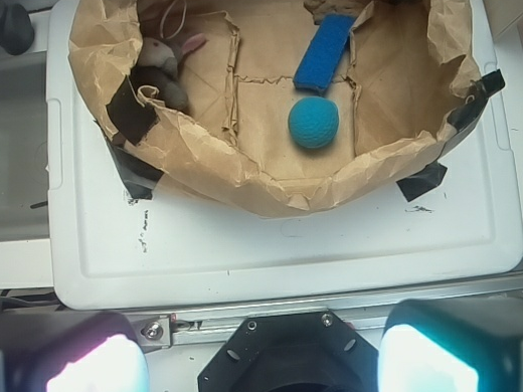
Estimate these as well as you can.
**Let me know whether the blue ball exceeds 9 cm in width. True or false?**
False.

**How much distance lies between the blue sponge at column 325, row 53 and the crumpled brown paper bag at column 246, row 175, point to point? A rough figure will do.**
Around 17 cm.

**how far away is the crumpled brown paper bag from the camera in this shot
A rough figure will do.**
Around 16 cm.

